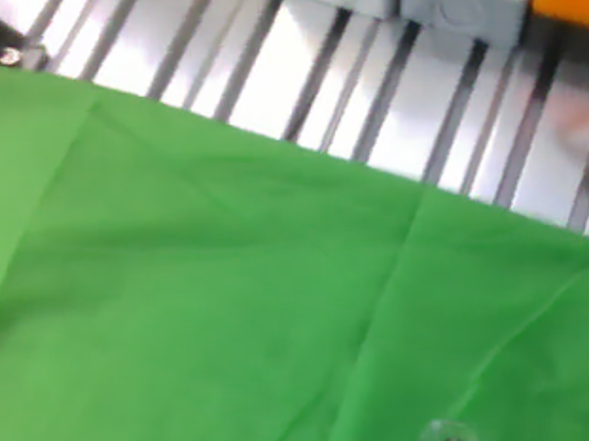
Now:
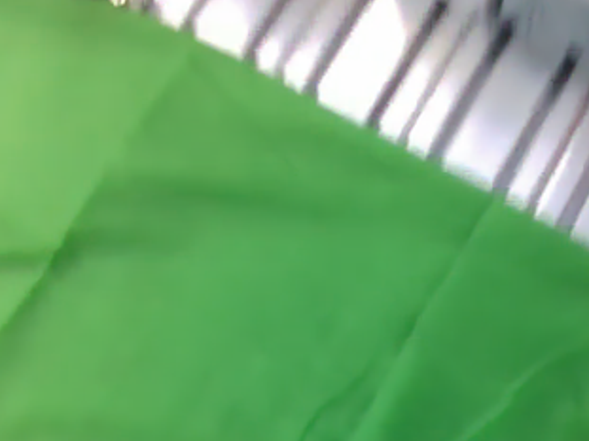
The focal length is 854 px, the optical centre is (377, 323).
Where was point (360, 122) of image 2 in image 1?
[277, 140]
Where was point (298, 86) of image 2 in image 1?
[208, 114]
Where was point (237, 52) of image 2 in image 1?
[141, 93]
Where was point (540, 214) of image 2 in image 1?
[475, 198]
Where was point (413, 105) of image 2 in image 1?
[330, 115]
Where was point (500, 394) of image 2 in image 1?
[469, 381]
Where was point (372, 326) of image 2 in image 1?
[325, 337]
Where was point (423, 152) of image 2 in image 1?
[346, 158]
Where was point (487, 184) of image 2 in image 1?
[416, 178]
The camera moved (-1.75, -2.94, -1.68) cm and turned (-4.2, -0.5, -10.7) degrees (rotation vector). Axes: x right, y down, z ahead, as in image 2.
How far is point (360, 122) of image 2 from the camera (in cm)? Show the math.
In image 1: (277, 140)
Lens distortion: small
Without the rotation = (277, 140) rotated by (4.2, 0.5, 10.7) degrees = (325, 59)
Shift in y = 59 - 122 = -63 px
Pixels from centre = 59 - 323 = -264 px
Depth = (focal length · move down - pixels from centre · move ahead) / shift = (854 · (-2.94) - (-264) · (-1.68)) / (-63) = (-2510.76 - 443.52) / (-63) = -2954.28 / (-63) = 46.9 cm
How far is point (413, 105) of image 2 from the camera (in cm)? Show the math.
In image 1: (330, 115)
Lens distortion: small
Without the rotation = (330, 115) rotated by (4.2, 0.5, 10.7) degrees = (383, 43)
Shift in y = 43 - 105 = -62 px
Pixels from centre = 43 - 323 = -280 px
Depth = (focal length · move down - pixels from centre · move ahead) / shift = (854 · (-2.94) - (-280) · (-1.68)) / (-62) = (-2510.76 - 470.4) / (-62) = -2981.16 / (-62) = 48.1 cm
